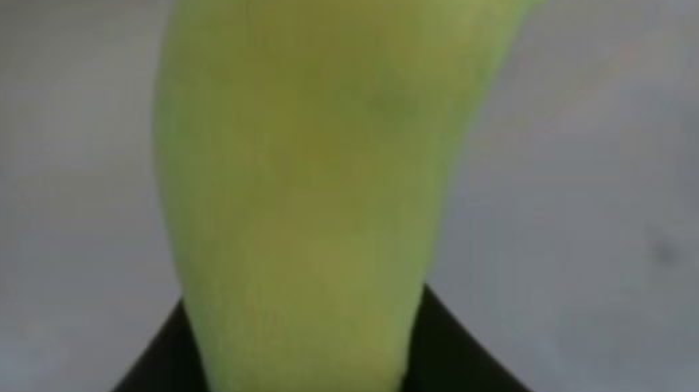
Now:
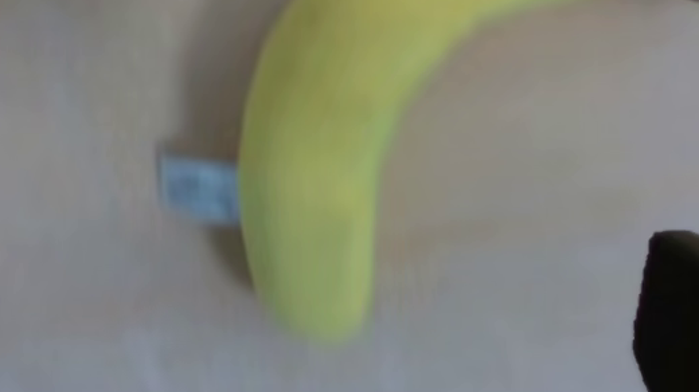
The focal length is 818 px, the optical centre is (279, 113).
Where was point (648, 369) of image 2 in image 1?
on the gripper
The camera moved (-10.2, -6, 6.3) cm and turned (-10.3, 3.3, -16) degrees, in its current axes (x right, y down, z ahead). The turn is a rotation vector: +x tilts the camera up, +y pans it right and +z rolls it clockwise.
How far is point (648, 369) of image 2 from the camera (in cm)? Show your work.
In image 1: it moves with the camera, so can't triangulate
Depth: about 11.8 cm
